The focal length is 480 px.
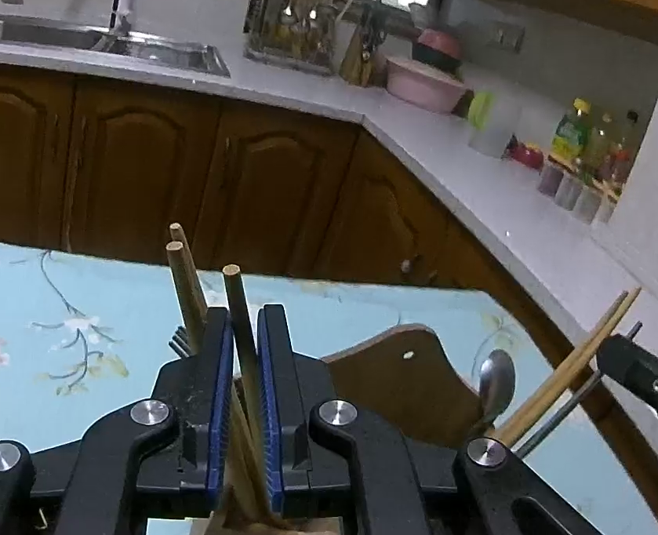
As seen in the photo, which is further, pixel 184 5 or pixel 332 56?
pixel 332 56

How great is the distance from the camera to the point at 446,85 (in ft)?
4.75

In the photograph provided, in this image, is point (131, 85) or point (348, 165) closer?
point (131, 85)

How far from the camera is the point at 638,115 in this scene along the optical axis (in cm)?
96.4

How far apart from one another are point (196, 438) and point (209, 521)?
0.420 feet

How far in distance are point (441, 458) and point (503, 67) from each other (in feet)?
5.38

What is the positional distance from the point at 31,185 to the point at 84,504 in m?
1.21

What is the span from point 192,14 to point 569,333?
4.660ft

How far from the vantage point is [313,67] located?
1.45 meters

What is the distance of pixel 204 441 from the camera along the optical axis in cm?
7.3

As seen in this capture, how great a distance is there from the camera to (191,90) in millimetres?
1025

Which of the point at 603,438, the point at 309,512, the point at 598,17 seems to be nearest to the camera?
the point at 309,512

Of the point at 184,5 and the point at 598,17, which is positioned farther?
the point at 184,5

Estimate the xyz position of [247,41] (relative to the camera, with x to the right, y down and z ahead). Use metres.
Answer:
(-0.256, -0.748, 1.474)

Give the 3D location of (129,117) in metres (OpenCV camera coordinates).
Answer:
(-0.455, -0.343, 1.010)

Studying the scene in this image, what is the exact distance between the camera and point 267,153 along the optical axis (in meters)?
1.17

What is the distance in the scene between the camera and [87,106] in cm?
96.2

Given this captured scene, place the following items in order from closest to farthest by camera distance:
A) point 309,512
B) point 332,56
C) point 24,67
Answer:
point 309,512
point 24,67
point 332,56

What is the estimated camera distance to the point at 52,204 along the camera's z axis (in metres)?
1.07

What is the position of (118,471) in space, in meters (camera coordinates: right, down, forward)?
(-0.029, 0.031, 0.062)

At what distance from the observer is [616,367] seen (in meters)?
0.19

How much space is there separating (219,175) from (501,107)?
744 mm

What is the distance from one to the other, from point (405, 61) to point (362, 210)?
2.144ft
